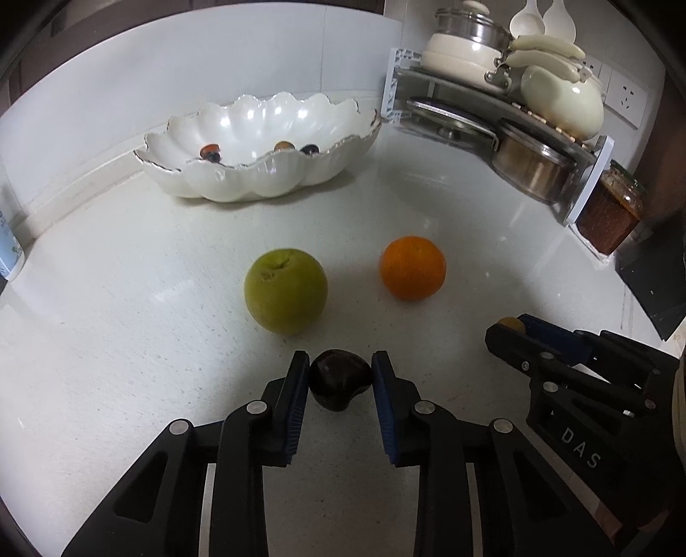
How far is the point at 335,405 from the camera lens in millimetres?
108

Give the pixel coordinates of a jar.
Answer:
(609, 214)

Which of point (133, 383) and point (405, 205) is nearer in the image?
point (133, 383)

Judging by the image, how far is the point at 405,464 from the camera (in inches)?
2.48

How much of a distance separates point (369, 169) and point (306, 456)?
0.30m

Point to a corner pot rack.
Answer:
(506, 112)

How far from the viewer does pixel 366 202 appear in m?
0.25

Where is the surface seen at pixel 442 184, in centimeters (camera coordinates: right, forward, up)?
(13.0, 29.9, 13.5)

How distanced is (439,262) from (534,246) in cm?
18.2

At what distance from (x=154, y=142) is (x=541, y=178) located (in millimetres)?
547

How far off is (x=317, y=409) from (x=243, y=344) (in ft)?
0.19

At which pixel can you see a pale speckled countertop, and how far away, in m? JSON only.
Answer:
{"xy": [129, 343], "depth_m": 0.139}

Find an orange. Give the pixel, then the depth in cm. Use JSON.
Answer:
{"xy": [413, 268], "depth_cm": 15.9}

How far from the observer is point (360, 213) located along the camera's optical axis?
240mm

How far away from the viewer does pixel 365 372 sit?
4.36 inches

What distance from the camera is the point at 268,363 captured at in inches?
5.74

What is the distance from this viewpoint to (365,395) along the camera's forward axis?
0.454 feet

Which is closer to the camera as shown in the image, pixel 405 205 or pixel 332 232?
pixel 332 232

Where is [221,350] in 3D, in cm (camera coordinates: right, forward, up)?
(-7.3, 14.7, -3.6)

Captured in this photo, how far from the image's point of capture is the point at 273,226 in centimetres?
22.0

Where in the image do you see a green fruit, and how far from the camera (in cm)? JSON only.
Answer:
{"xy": [285, 291], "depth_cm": 12.8}

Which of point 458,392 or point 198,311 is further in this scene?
point 198,311

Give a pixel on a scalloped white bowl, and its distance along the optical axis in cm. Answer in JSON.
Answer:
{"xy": [262, 176], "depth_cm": 18.4}
